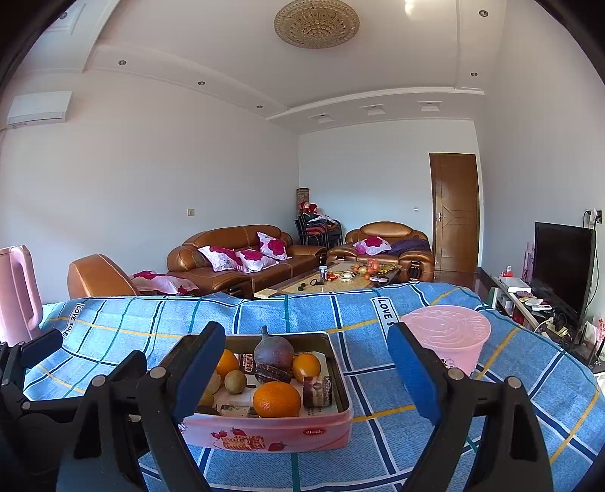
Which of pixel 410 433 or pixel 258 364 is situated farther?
pixel 258 364

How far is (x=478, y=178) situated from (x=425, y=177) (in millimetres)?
1024

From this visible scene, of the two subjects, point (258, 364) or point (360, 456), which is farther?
point (258, 364)

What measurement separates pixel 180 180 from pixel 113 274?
6.007 feet

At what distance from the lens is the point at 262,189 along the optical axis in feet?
11.969

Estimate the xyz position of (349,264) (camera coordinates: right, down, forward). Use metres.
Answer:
(0.460, 0.038, 2.361)

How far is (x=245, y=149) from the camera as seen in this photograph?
3.253 m

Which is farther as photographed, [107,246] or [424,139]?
[424,139]

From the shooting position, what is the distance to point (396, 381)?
0.240 metres

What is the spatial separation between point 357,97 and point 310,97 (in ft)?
2.488

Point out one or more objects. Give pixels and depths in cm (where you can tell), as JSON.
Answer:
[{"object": "TV", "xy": [563, 260]}, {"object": "pink kettle", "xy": [16, 291]}, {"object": "cluttered coffee table", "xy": [340, 278], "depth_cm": 182.4}, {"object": "upturned pink tub", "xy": [449, 336], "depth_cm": 18.3}, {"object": "pink tin box", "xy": [272, 432], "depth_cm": 14.4}, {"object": "stem", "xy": [264, 330], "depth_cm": 28.3}]

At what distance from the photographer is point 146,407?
1.94 inches

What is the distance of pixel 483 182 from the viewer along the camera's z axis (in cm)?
297.8

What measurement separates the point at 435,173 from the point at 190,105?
3.972 metres

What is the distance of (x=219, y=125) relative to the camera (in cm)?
274.0

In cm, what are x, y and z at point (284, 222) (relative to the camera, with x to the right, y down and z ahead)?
(-37.7, -68.1, 413.6)

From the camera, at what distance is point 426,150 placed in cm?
337.9

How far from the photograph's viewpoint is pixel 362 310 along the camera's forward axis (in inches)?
13.69
